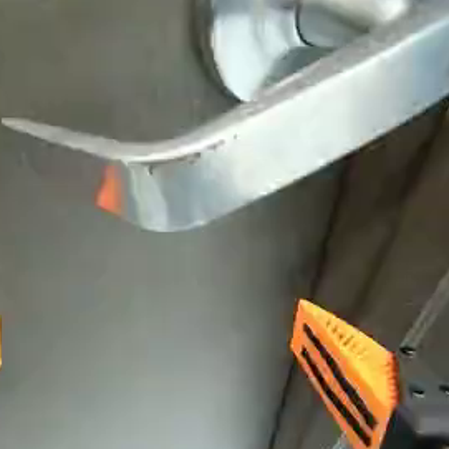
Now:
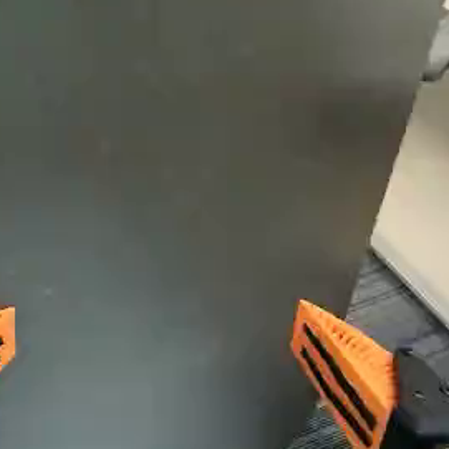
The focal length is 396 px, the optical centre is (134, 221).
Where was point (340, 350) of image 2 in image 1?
on the gripper
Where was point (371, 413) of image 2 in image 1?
on the gripper
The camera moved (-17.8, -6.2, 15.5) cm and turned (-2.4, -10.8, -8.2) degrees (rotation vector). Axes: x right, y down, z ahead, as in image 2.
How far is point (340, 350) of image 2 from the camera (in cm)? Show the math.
Match in image 1: it moves with the camera, so can't triangulate
Depth ≈ 14.2 cm
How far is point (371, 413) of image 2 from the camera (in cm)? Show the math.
Match in image 1: it moves with the camera, so can't triangulate
Depth ≈ 12.2 cm
